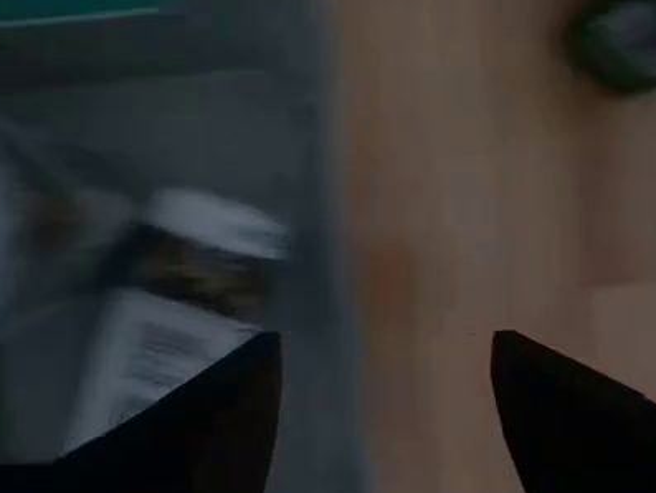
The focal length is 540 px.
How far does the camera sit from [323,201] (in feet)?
0.68

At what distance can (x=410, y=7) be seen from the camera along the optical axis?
20.6cm

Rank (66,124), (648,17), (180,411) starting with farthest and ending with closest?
(66,124)
(648,17)
(180,411)

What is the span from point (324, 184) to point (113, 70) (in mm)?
86

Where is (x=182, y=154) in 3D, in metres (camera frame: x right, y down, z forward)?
(-0.054, -0.034, 0.201)

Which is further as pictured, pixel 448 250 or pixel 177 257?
pixel 448 250

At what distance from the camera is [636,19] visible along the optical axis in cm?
16.8

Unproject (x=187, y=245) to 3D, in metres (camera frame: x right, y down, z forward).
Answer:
(-0.046, 0.000, 0.178)

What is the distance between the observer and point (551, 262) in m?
0.21

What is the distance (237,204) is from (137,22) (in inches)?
2.81

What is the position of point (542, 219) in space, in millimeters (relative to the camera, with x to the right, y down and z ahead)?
(86, -11, 212)

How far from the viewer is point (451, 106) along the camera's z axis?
0.21 m

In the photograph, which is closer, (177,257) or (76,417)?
(177,257)

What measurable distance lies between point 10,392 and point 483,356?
182 mm

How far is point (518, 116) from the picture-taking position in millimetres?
210

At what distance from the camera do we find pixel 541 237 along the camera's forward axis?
8.36 inches

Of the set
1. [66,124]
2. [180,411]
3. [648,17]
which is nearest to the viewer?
[180,411]

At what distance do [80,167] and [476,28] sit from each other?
0.16m

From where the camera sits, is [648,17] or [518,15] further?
[518,15]

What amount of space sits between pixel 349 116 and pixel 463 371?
110 mm

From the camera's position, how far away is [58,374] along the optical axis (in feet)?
0.66

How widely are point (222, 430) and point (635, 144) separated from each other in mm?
212

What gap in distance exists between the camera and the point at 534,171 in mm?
211
